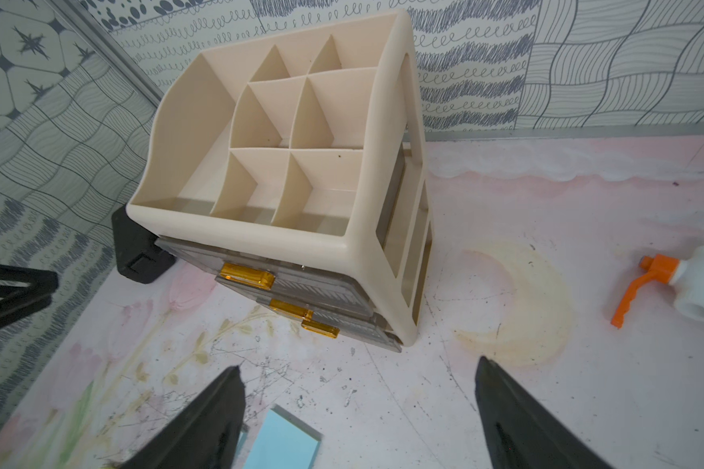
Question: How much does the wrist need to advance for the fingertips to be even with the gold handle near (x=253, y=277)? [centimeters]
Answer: The along-axis distance from the fingertips to the gold handle near (x=253, y=277) works out to 9.6 centimeters.

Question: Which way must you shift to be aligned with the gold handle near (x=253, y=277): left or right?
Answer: From the hand's current position, the gold handle near (x=253, y=277) is to the left.

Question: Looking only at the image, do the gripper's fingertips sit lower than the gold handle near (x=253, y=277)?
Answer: Yes.

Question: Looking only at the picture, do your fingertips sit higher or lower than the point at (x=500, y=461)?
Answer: In the picture, the fingertips appear higher than the point at (x=500, y=461).

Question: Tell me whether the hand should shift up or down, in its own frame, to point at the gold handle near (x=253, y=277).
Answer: To aim directly at the gold handle near (x=253, y=277), the end effector must shift, in its own frame, down.

